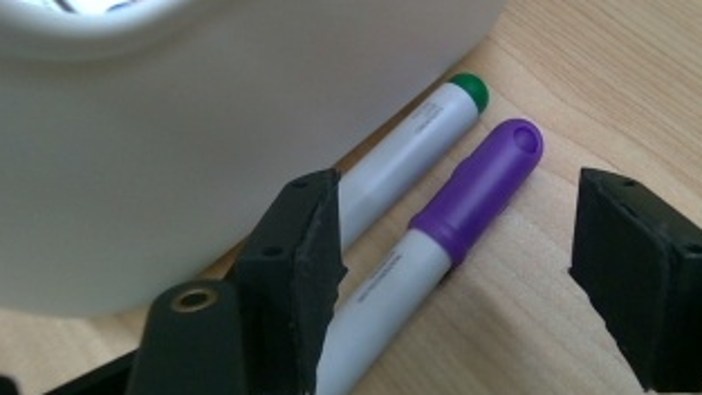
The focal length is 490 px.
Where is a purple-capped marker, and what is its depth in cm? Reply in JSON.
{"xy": [469, 196], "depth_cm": 12.7}
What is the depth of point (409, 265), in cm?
11.9
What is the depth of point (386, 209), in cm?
13.1
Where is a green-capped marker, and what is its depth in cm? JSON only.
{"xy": [436, 126], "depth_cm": 13.6}
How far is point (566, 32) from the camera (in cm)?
17.3
